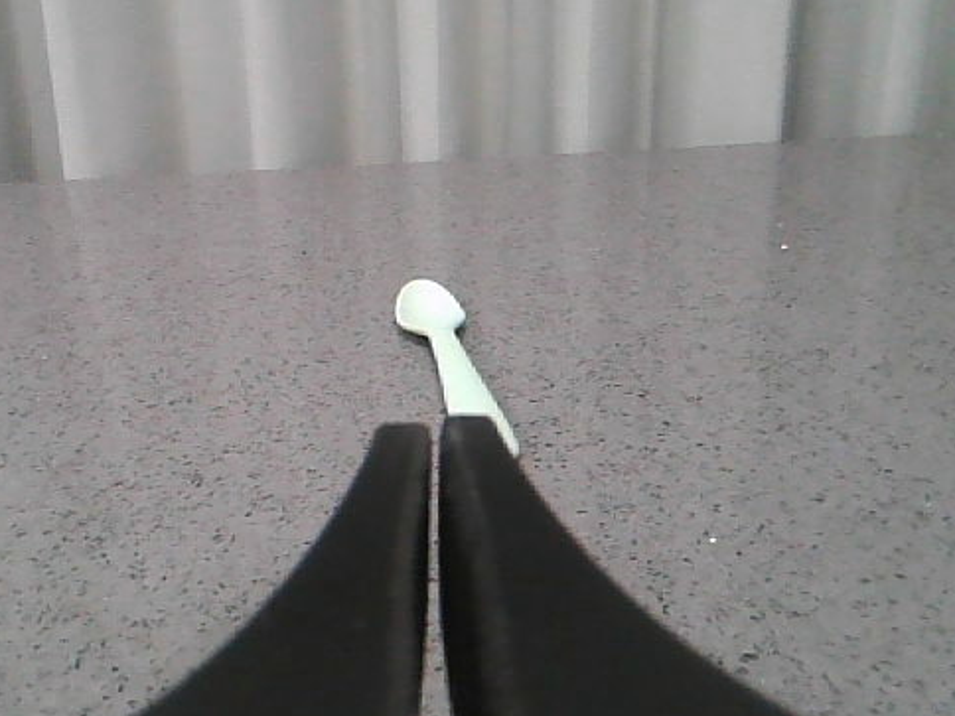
Projected onto the approach axis, the distance from the fingertips to the spoon at pixel (x=425, y=310) comes to 31.8 centimetres.
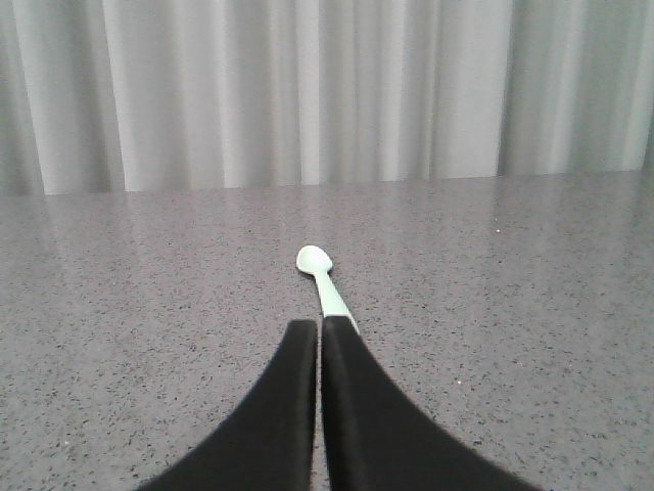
Projected onto the approach axis, the distance from the fingertips to the spoon at pixel (x=314, y=261) comes to 31.9 centimetres.
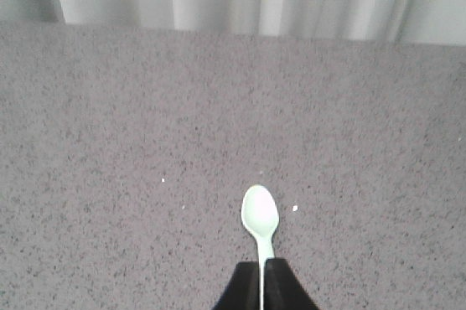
Projected onto the approach axis, the distance from the fingertips to the spoon at pixel (x=260, y=215) comes to 22.9 centimetres.
